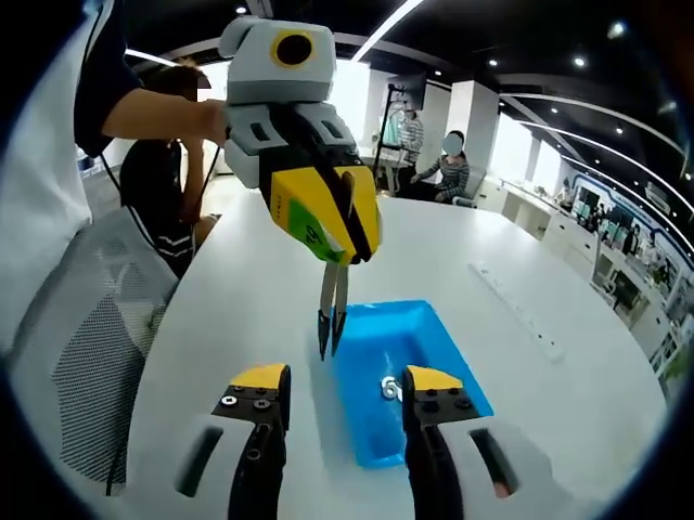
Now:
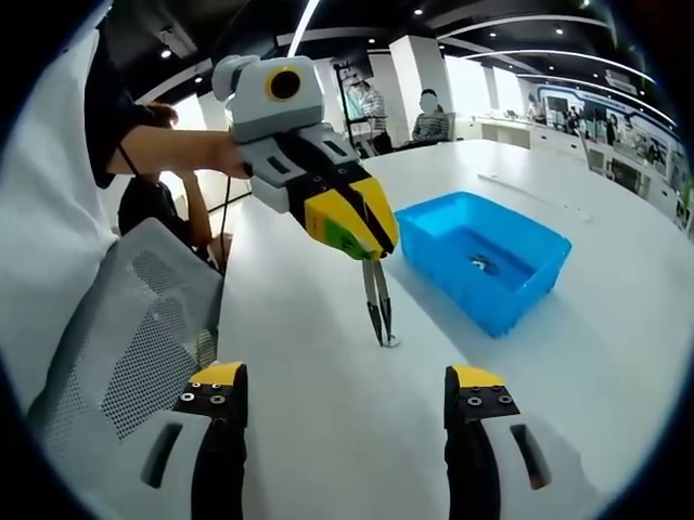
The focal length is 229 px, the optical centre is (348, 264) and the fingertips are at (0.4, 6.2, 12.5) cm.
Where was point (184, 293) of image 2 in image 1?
[138, 283]
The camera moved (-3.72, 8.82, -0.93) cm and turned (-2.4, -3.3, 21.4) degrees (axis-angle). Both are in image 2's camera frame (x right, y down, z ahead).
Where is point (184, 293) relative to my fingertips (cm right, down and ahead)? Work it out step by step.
Same point in image 1: (138, 283)
Lens distortion: too large to triangulate
Estimated depth ≈ 24.9 cm
Right of the camera ≈ -22.0 cm
Down from the camera ≈ 3.8 cm
Offset = (right, down, depth) − fingertips = (-22.0, 3.8, 24.9) − (0.4, 6.2, 12.5) = (-22.4, -2.4, 12.4) cm
Between the fingers? no
